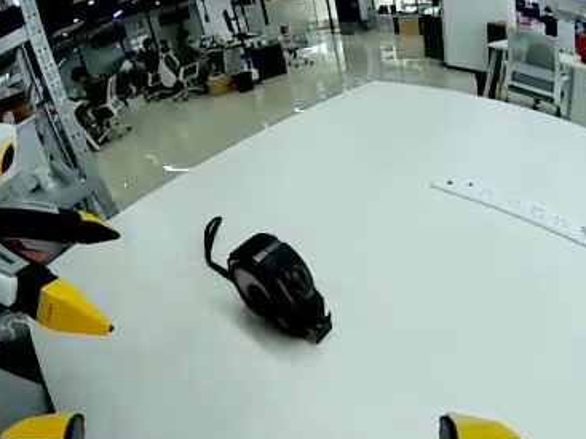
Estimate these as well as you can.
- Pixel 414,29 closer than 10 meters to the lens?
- Yep.
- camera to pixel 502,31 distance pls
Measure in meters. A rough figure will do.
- 3.53 meters.
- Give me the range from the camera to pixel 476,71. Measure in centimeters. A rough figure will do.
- 426 centimeters.
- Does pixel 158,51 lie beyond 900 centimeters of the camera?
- Nope.
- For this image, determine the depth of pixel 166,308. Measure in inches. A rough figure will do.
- 14 inches.
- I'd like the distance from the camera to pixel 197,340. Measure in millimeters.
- 320 millimeters.
